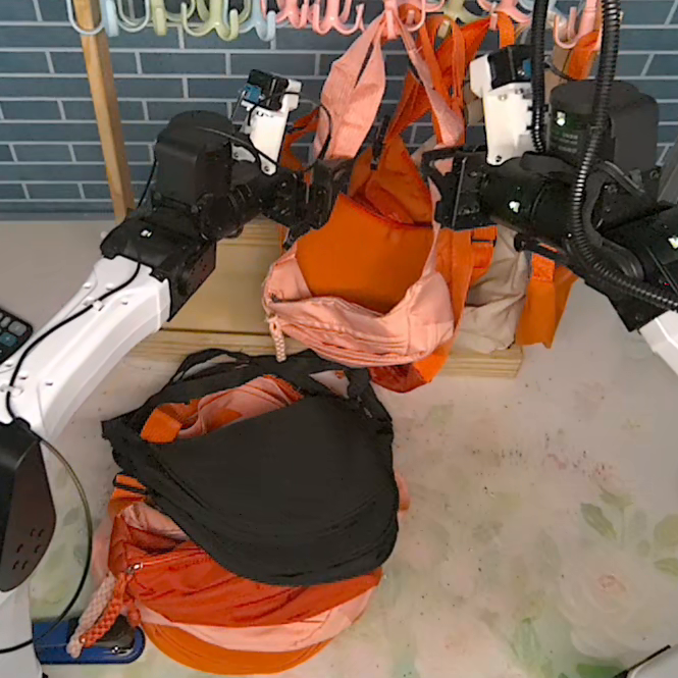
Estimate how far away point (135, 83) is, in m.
1.066
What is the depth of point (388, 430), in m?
0.957
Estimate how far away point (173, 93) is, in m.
1.084
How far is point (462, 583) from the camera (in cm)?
86.6
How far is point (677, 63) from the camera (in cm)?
105.8
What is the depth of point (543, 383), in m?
1.040
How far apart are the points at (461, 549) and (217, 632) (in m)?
0.316
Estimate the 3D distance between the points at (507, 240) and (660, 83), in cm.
37.5
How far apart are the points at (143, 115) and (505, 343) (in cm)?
60.8
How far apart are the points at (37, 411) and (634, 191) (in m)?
0.431
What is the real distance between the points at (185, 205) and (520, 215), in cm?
27.4
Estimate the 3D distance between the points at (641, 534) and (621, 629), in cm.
12.5
